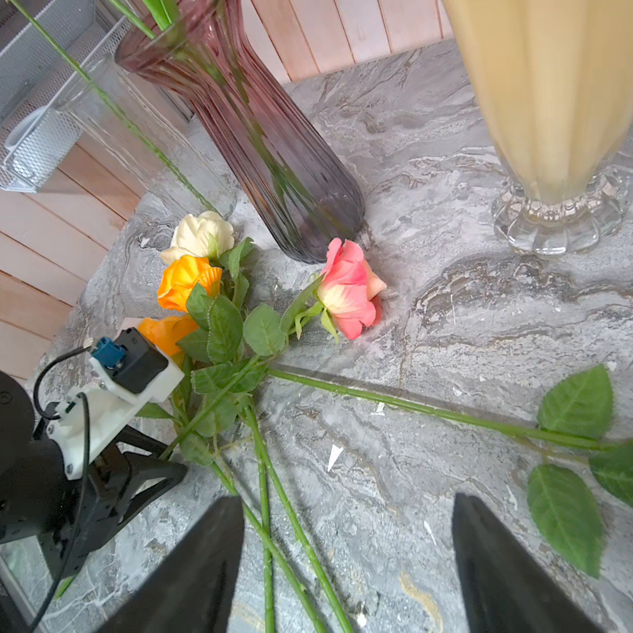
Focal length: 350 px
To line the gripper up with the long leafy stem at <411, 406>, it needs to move 4.4 centimetres to the right.
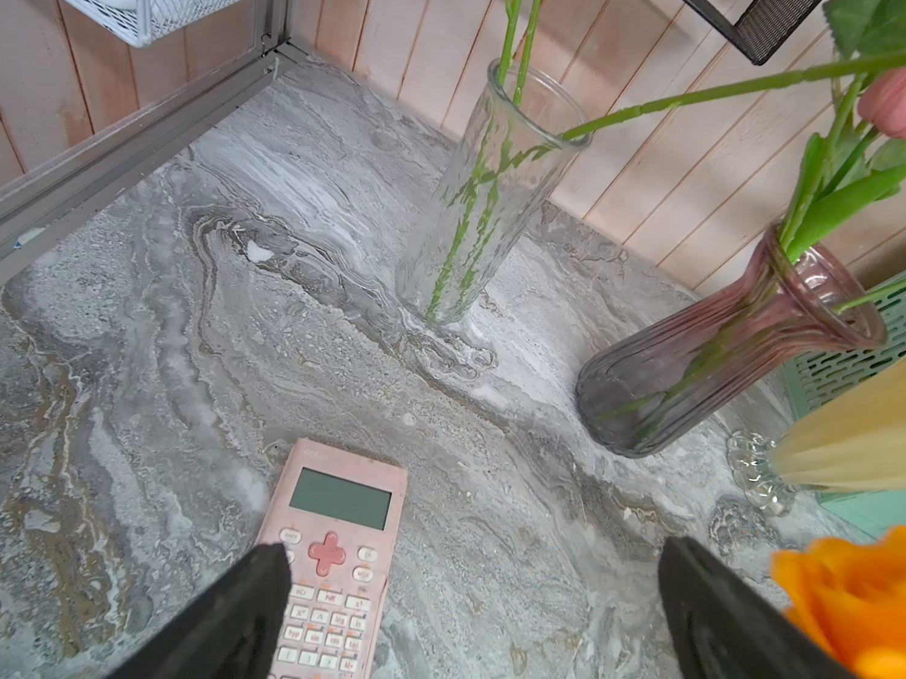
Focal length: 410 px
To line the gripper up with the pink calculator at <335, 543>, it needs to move 8.2 centimetres to the left.
